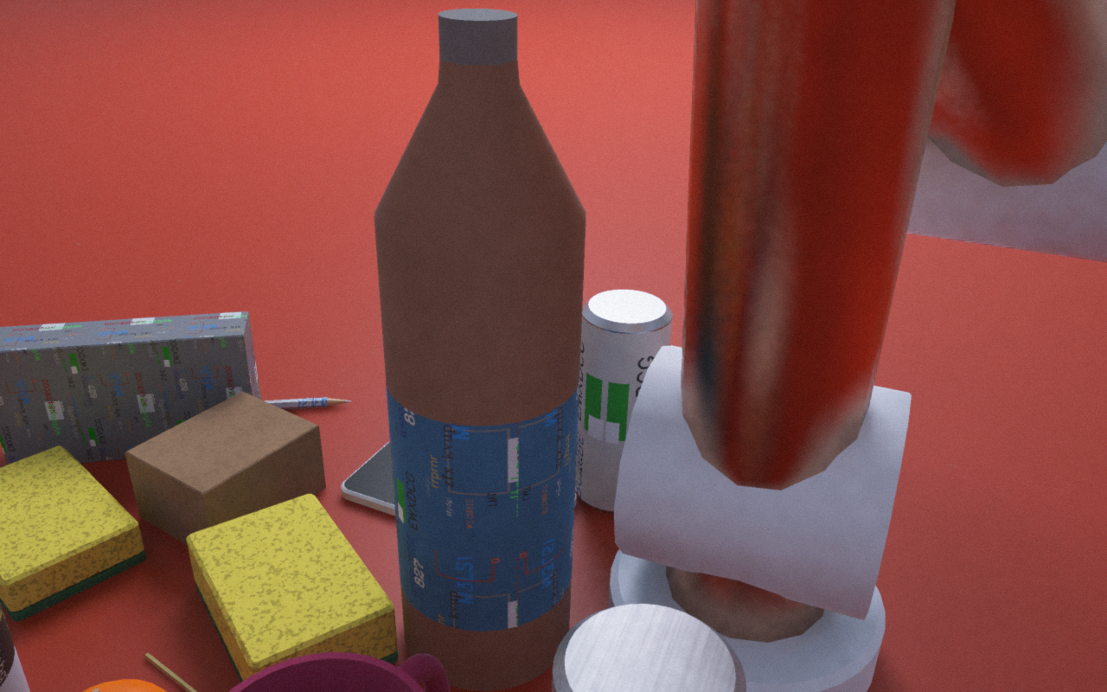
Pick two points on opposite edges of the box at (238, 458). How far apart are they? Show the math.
Actual size ≈ 11.4 cm
Opposite edges: (135, 498), (319, 428)
Size in the image = √((319 − 135)² + (498 − 428)²) = 197 px
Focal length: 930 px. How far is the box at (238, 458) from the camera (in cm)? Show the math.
Depth = focal length × actual size ÷ size in the image = 930 × 11.4 ÷ 197 = 53.8 cm
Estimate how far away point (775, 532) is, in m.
0.395
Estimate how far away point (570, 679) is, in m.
0.309
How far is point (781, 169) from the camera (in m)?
0.300
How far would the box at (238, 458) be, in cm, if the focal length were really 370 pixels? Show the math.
Depth = focal length × actual size ÷ size in the image = 370 × 11.4 ÷ 197 = 21.4 cm
